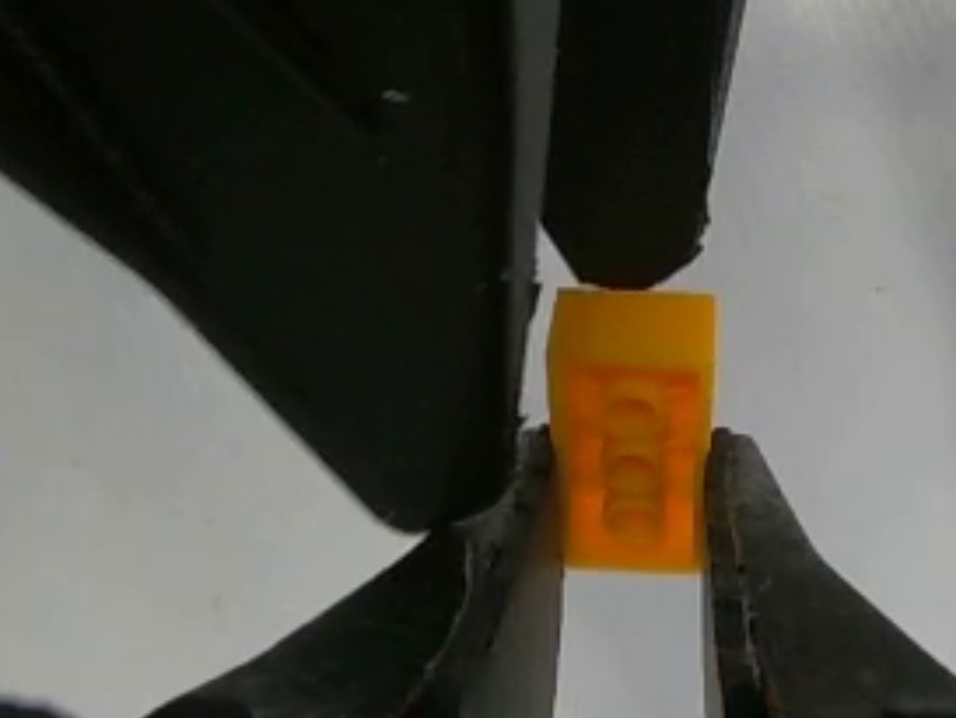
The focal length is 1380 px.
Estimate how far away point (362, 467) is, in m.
0.104
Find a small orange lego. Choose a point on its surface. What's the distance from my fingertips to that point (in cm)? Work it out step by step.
Where the fingertips would meet: at (632, 465), depth ≈ 14.9 cm
Small orange lego: at (628, 351), depth ≈ 13.1 cm
Ahead = object depth − fingertip depth = 13.1 − 14.9 = -1.8 cm
Right of the fingertips ≈ 0.0 cm
Down from the fingertips ≈ -1.3 cm
Total distance = √(ahead² + right² + down²) = √((-1.8)² + 0.0² + (-1.3)²) = 2.2 cm
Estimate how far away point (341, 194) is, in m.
0.090
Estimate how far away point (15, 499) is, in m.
0.349
